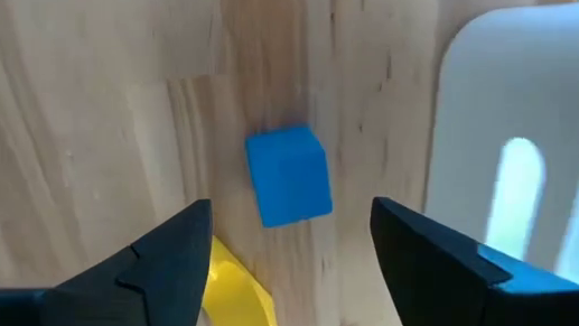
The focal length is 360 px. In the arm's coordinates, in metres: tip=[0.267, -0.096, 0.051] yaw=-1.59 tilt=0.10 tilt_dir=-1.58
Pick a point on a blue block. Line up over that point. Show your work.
Blue block: pixel (285, 151)
Spot straight below the gripper: (278, 170)
Offset right in the image: about 0.003 m
Offset up in the image: about 0.005 m
Image right, in the arm's axes = (cos(yaw), sin(yaw)) = (cos(-1.59), sin(-1.59)) = (-0.019, -1.000)
Image up, in the arm's axes = (-sin(yaw), cos(yaw)) = (1.000, -0.019)
Move = offset right * image right + offset up * image up = 0.003 * (-0.019, -1.000) + 0.005 * (1.000, -0.019) = (0.005, -0.003) m
Target = tip + move = (0.267, -0.096) + (0.005, -0.003) = (0.272, -0.099) m
Distance to move = sqrt(0.005^2 + (-0.003)^2) = 0.006 m
Lined up to begin with (within 0.02 m)? 0.006 < 0.02, so yes
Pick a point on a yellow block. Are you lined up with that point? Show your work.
Yellow block: pixel (237, 301)
Spot straight below the gripper: (278, 170)
Offset right in the image: about -0.017 m
Offset up in the image: about -0.075 m
Image right, in the arm's axes = (cos(yaw), sin(yaw)) = (cos(-1.59), sin(-1.59)) = (-0.019, -1.000)
Image up, in the arm's axes = (-sin(yaw), cos(yaw)) = (1.000, -0.019)
Move = offset right * image right + offset up * image up = -0.017 * (-0.019, -1.000) + (-0.075) * (1.000, -0.019) = (-0.075, 0.018) m
Target = tip + move = (0.267, -0.096) + (-0.075, 0.018) = (0.192, -0.078) m
Distance to move = sqrt((-0.075)^2 + 0.018^2) = 0.077 m
Lined up (within 0.02 m)? 0.077 >= 0.02, so no
